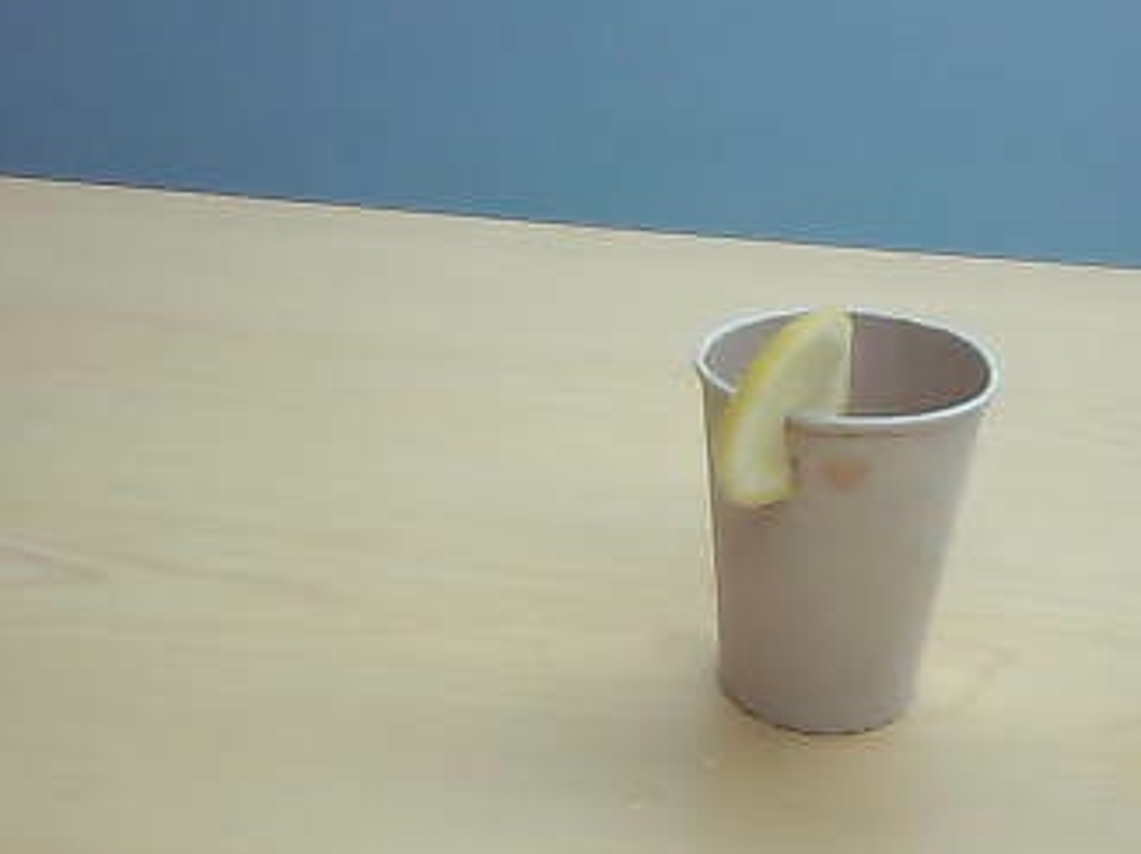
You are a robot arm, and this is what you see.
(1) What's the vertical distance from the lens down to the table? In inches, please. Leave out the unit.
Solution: 9.3
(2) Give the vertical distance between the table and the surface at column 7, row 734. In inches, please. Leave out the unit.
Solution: 0.0
